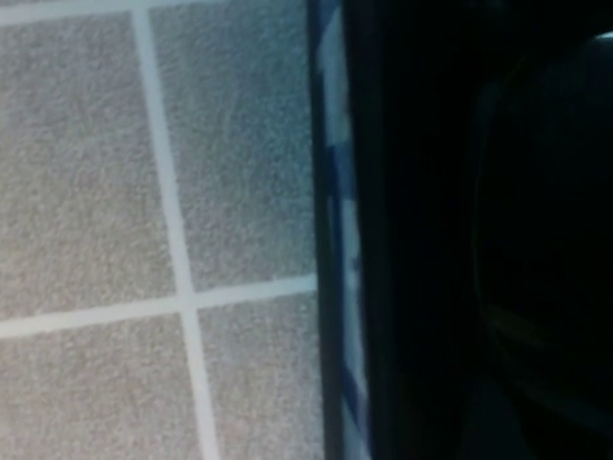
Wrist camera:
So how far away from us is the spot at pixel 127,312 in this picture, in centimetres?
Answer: It's about 13 cm away.
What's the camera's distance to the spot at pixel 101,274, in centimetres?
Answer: Approximately 13 cm.
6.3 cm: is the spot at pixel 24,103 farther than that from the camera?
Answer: Yes
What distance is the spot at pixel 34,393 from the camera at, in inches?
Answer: The spot at pixel 34,393 sits about 5 in away.
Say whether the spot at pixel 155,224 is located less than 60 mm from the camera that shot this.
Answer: No
